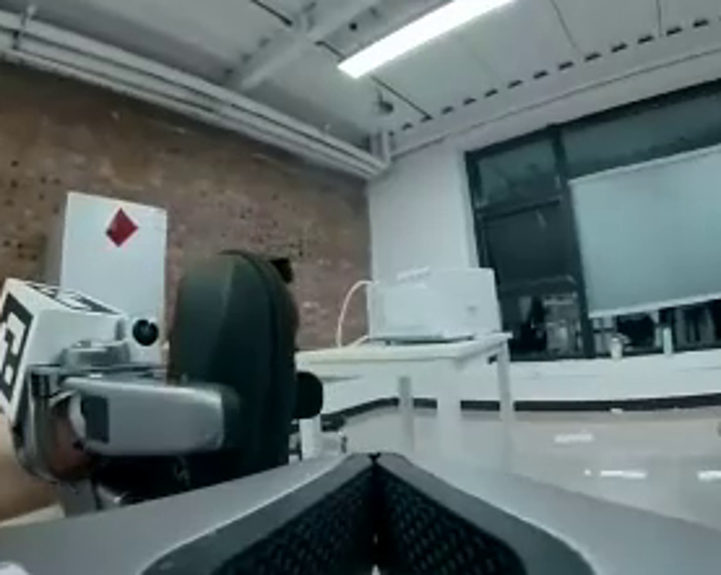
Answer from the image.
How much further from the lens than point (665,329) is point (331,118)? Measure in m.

0.91m

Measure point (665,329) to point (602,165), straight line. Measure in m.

1.50m

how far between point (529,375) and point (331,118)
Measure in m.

2.96m

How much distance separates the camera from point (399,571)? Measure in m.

0.09m

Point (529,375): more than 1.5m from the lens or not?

yes

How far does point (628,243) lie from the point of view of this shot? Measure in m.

2.91m

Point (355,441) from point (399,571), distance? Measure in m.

2.86m

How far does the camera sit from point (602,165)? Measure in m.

3.04m

